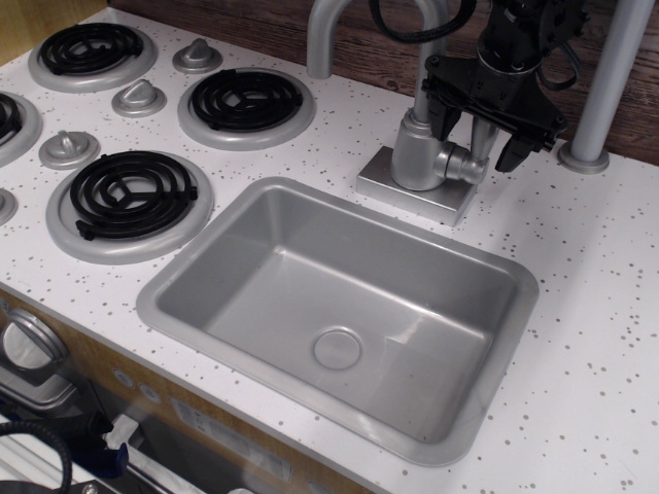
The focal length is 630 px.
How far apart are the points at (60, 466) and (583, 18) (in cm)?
35.2
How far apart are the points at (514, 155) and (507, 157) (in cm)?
0.8
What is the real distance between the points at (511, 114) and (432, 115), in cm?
6.3
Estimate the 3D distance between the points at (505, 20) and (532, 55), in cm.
3.3
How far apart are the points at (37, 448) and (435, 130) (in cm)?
33.7
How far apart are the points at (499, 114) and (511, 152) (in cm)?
2.8
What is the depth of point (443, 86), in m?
0.439
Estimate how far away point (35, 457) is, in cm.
27.2
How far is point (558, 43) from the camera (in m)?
0.362
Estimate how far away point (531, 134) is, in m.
0.422
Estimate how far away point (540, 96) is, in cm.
41.7
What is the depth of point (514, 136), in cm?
43.0
